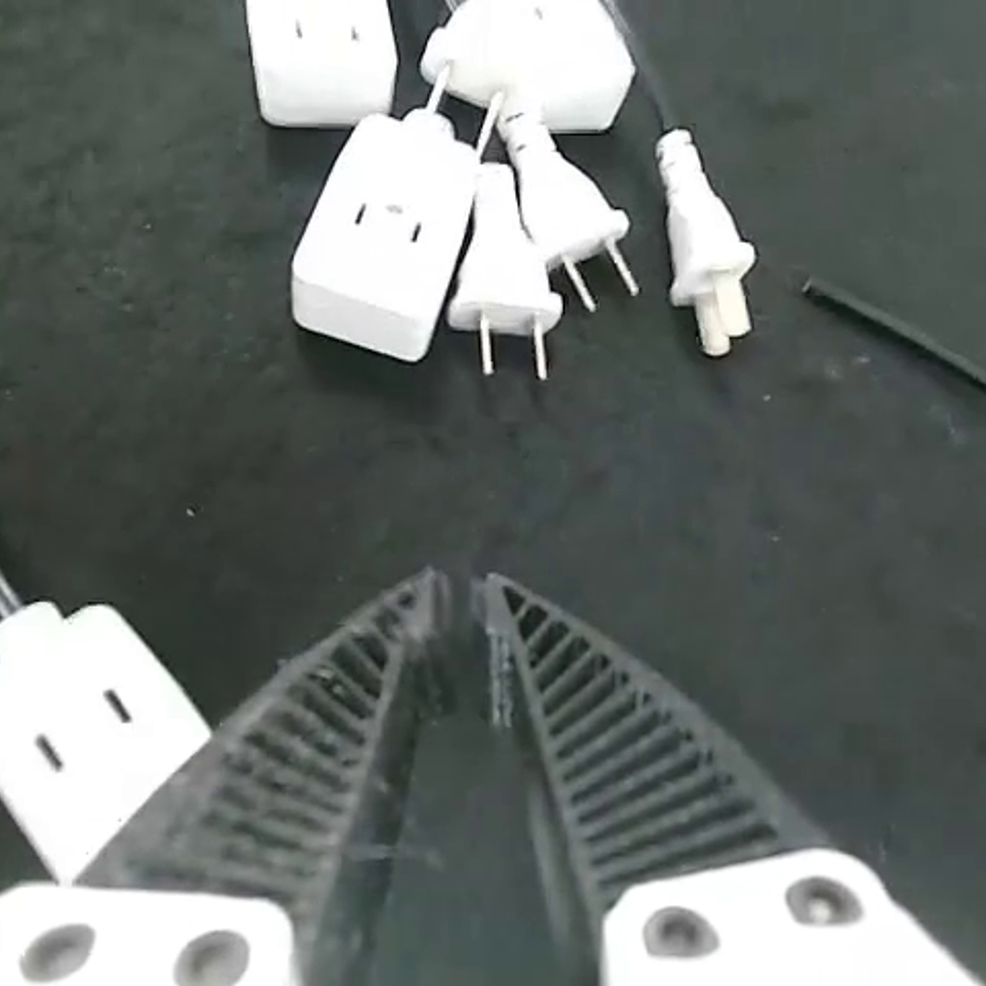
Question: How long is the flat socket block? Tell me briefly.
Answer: About 2.2 inches, I think.

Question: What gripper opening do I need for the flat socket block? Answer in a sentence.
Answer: I'd put it at 1.2 inches.

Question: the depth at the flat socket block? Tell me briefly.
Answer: About 7.5 inches.

